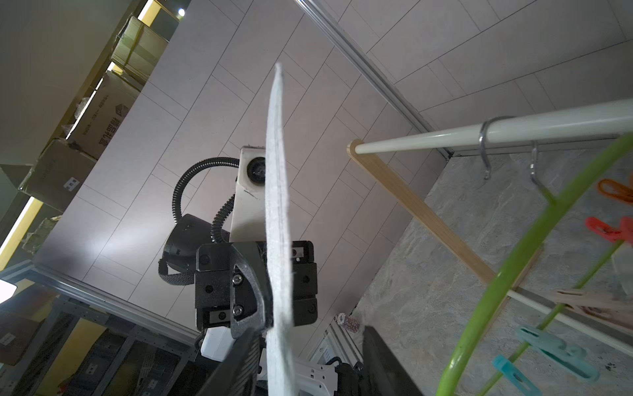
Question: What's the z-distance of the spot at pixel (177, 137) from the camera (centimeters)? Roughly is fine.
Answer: I'd estimate 68 cm.

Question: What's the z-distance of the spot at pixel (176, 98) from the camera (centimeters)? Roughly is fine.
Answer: I'd estimate 67 cm.

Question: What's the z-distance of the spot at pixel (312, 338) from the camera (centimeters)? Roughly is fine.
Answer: I'd estimate 90 cm.

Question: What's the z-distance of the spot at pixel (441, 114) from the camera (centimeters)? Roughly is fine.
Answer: I'd estimate 73 cm.

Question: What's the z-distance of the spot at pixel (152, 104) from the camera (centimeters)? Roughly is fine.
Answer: I'd estimate 65 cm.

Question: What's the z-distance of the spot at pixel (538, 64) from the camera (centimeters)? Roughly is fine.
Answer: I'd estimate 45 cm.

